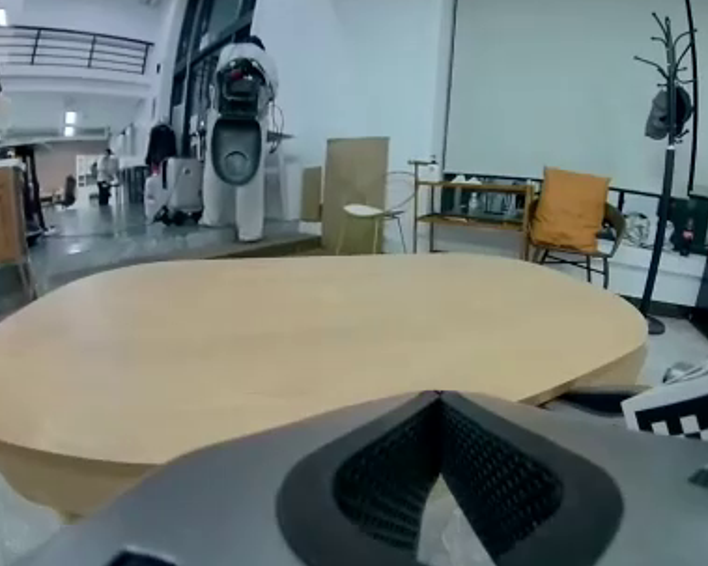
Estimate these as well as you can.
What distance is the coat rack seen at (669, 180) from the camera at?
roughly 0.79m
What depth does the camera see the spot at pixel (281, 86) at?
roughly 2.56m
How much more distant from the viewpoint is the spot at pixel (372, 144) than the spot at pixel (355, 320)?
roughly 1.72m
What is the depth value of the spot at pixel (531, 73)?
roughly 1.37m
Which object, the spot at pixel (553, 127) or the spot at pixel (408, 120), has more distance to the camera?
the spot at pixel (408, 120)
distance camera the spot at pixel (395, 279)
roughly 0.51m
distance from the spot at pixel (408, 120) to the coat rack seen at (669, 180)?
roughly 1.75m
